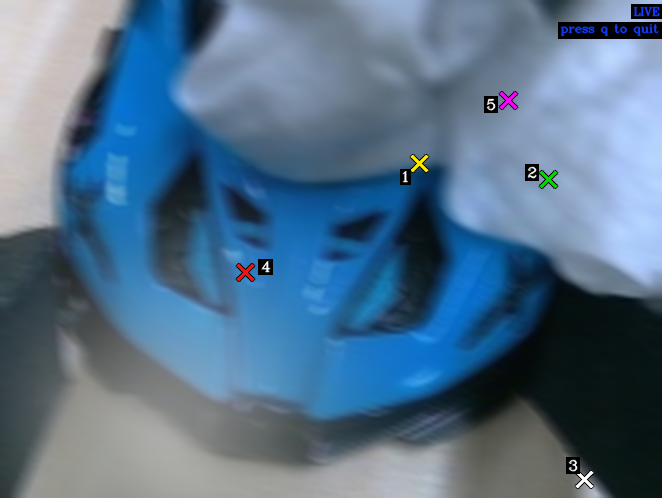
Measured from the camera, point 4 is 8.2 cm away.
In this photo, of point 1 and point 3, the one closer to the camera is point 1.
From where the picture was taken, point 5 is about 6.7 cm away.
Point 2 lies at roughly 6.7 cm from the camera.
